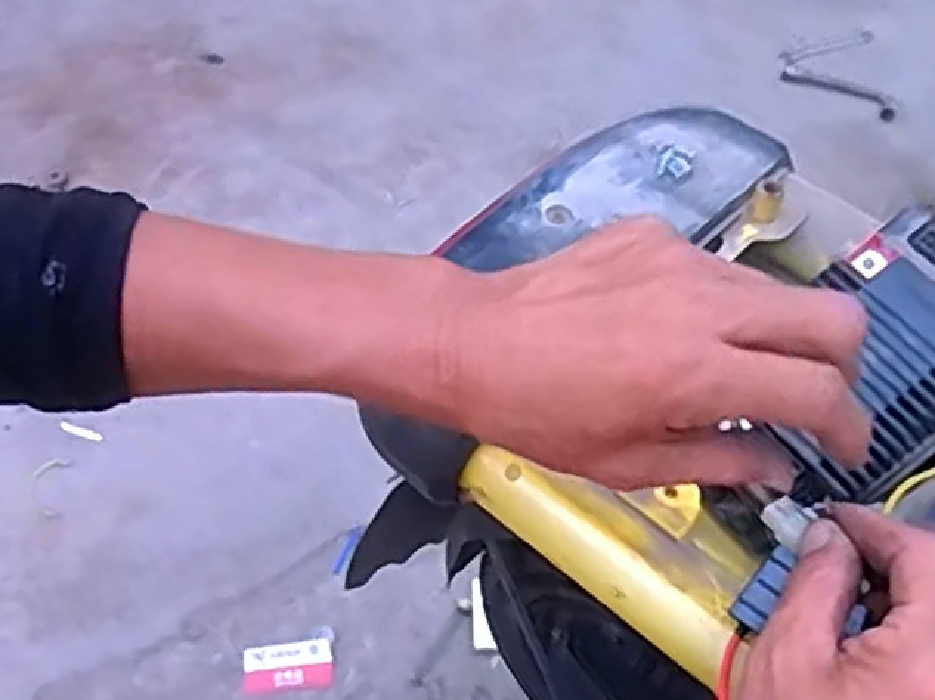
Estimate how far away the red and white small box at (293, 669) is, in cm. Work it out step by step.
Edges: (242, 670), (333, 662)
Actual span parallel to the image plane ≈ 9.3 cm
Span in pixels = √((333 − 242)² + (670 − 662)²) = 91 px
Focal length ≈ 1010 px
Depth = focal length × actual span / span in pixels = 1010 × 9.3 / 91 = 103.2 cm
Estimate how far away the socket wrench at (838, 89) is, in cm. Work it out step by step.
Edges: (782, 69), (896, 115)
Actual span parallel to the image plane ≈ 17.6 cm
Span in pixels = √((896 − 782)² + (115 − 69)²) = 123 px
Depth = focal length × actual span / span in pixels = 1010 × 17.6 / 123 = 144.5 cm
